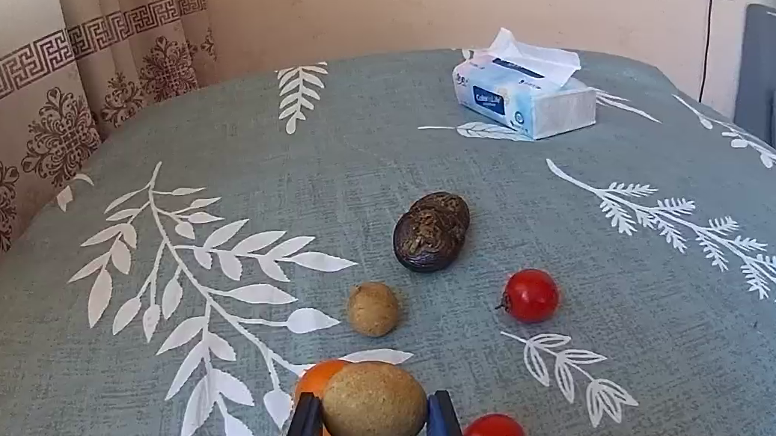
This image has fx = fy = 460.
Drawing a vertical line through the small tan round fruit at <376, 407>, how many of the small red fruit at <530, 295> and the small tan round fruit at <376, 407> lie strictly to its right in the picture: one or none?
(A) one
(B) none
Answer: A
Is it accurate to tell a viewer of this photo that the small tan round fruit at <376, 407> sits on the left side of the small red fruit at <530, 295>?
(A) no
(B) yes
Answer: B
